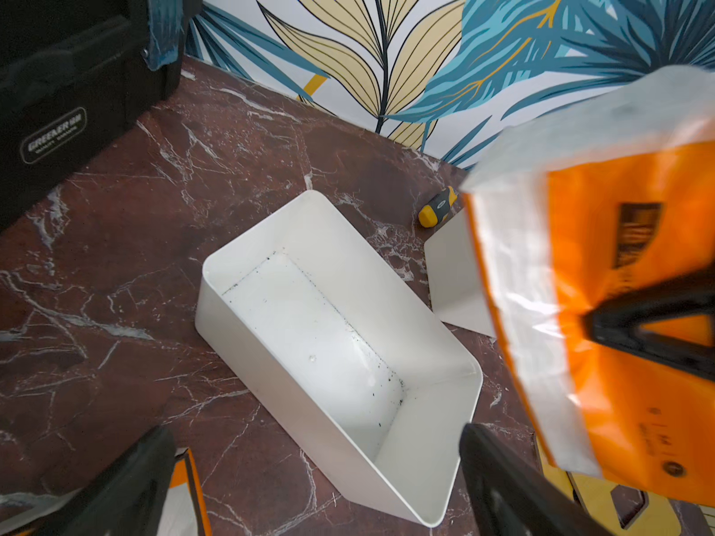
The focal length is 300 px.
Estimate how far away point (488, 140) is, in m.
0.618
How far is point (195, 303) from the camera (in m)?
0.270
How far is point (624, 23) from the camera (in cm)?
46.0
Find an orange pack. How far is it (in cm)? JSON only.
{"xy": [604, 192], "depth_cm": 10.1}
